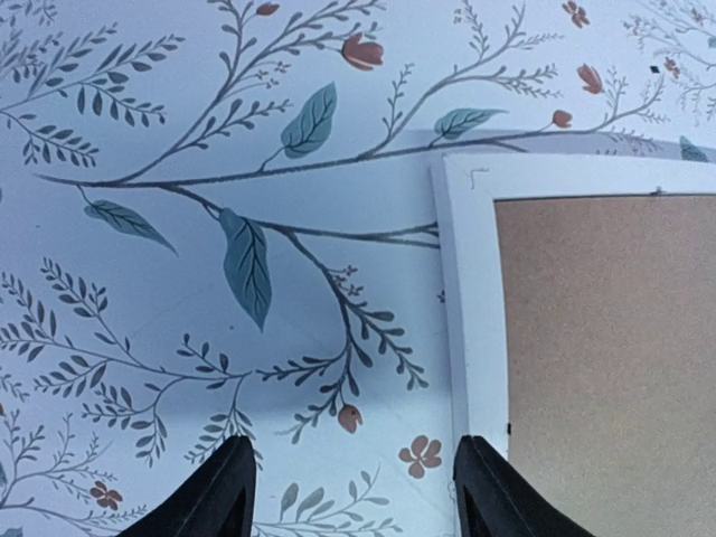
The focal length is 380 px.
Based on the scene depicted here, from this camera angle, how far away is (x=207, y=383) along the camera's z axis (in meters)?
0.12

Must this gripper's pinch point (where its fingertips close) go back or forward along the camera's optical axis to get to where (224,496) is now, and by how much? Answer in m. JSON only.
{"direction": "back", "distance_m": 0.024}

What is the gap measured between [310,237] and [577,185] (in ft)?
0.32

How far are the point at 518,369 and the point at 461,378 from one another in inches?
0.79

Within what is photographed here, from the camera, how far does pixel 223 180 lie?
4.77 inches

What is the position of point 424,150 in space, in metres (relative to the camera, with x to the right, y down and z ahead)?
(0.025, -0.040, 0.129)

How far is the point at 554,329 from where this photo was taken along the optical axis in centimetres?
12.0

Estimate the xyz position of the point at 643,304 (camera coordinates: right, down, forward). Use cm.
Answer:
(11.8, 1.7, 12.5)

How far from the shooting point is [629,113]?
140mm

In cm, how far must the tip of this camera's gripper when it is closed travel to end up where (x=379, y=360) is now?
3.7

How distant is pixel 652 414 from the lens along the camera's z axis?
0.12m

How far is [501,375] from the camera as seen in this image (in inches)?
4.47

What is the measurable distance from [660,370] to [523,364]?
78 millimetres

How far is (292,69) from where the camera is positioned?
12.5 centimetres

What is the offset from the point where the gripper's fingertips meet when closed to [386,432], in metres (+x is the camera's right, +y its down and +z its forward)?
(0.011, 0.007, 0.030)

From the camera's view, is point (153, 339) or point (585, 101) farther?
point (585, 101)

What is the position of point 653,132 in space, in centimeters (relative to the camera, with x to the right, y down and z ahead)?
(14.9, -6.5, 14.2)

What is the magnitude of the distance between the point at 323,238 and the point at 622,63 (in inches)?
6.83

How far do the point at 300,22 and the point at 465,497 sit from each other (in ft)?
0.55

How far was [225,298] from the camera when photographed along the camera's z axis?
120 mm

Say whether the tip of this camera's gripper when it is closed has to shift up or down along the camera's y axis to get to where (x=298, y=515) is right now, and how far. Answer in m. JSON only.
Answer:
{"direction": "down", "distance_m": 0.042}

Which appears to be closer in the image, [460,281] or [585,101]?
[460,281]

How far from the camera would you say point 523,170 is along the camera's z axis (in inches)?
4.57
